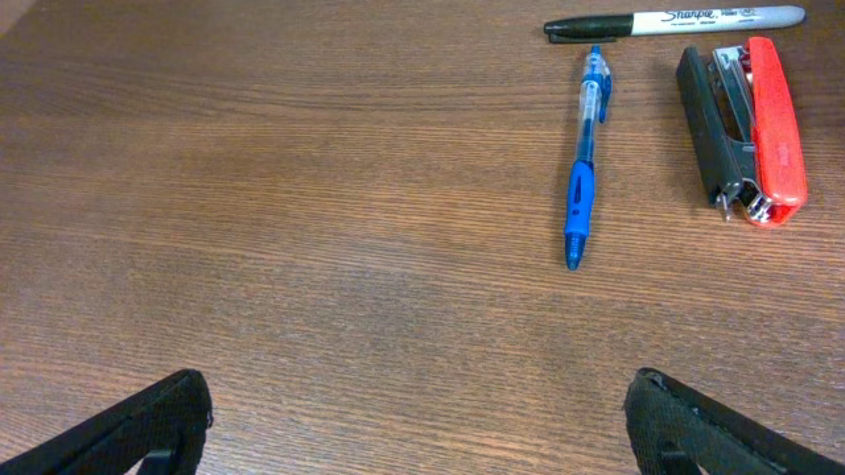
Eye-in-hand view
If this photo were printed on thin paper and viewed from the back against a light, which side would the stapler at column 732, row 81 be on, right or left? left
To protect a centred gripper from the stapler, on which side should a bumper pad go, left or right? right
